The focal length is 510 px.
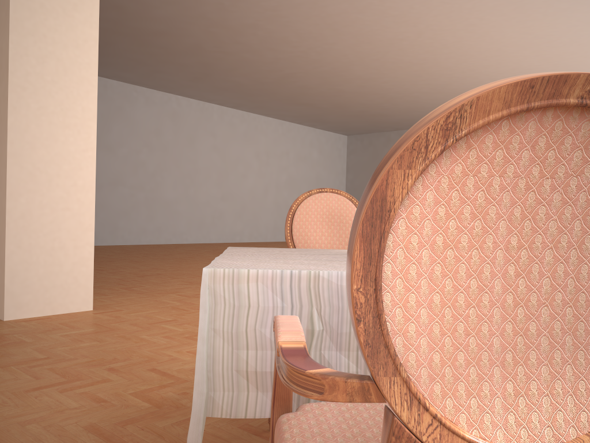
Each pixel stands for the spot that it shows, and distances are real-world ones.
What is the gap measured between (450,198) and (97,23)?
4.26m

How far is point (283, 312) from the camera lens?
1.05 metres

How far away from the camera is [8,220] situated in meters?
3.63

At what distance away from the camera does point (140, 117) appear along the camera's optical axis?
509 inches

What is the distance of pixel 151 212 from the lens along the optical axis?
1328 cm

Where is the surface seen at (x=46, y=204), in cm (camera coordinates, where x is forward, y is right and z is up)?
(381, -186, 17)

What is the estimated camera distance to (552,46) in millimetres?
9173

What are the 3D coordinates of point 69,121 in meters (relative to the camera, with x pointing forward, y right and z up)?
(3.92, -1.73, 0.82)

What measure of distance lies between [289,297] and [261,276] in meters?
0.07

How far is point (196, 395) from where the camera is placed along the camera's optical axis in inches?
40.6

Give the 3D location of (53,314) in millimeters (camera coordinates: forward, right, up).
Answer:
(3882, -1836, -655)

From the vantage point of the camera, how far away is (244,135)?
1560 centimetres

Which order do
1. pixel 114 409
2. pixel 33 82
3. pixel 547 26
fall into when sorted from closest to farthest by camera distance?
1. pixel 114 409
2. pixel 33 82
3. pixel 547 26

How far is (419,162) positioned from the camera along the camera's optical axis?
486mm

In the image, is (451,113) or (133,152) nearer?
(451,113)

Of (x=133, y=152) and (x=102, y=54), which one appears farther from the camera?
(x=133, y=152)

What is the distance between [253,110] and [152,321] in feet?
40.7

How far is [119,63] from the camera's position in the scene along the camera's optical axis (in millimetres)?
10995

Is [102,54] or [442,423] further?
[102,54]

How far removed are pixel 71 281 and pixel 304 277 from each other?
11.2 ft

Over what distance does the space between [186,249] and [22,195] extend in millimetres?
8112

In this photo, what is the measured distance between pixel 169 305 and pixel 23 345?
1541 millimetres

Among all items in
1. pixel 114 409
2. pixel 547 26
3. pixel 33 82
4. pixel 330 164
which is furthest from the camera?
pixel 330 164
